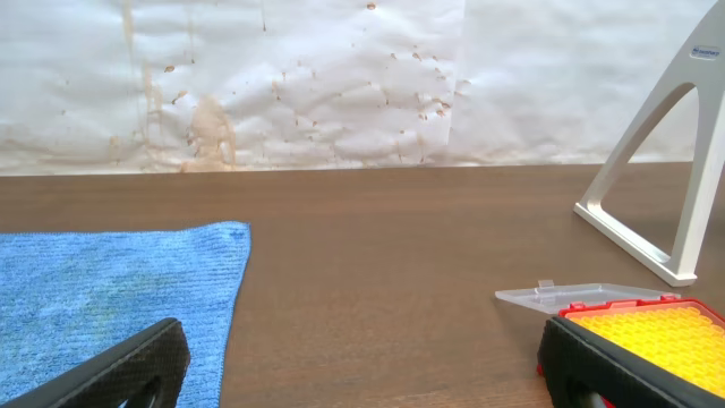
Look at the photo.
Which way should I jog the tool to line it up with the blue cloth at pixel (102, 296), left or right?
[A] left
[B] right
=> A
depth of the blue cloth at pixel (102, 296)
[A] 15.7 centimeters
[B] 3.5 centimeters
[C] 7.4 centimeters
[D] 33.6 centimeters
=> D
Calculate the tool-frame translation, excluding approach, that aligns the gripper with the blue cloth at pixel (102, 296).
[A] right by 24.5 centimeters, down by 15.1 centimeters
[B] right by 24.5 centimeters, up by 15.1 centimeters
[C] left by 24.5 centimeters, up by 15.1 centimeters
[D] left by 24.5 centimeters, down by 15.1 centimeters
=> D
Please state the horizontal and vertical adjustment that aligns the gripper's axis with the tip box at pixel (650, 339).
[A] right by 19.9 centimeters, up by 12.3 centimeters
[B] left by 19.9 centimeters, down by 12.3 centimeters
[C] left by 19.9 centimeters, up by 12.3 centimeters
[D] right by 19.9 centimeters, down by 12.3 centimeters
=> D
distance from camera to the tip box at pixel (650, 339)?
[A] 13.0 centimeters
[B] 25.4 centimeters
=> B
